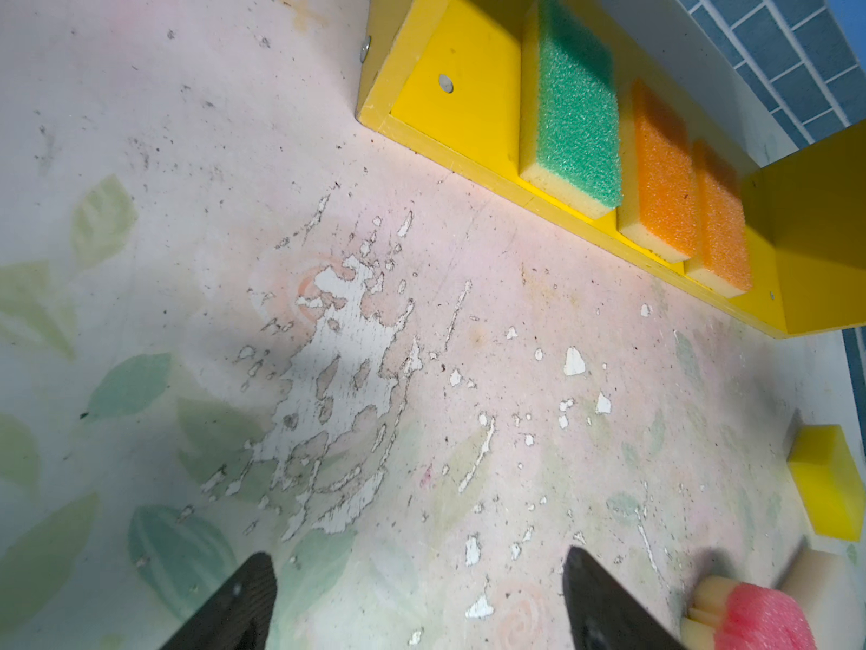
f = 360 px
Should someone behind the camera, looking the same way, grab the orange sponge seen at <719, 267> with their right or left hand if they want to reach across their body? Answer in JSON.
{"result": "left"}
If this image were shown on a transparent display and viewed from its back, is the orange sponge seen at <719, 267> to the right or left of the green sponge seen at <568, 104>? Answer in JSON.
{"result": "left"}
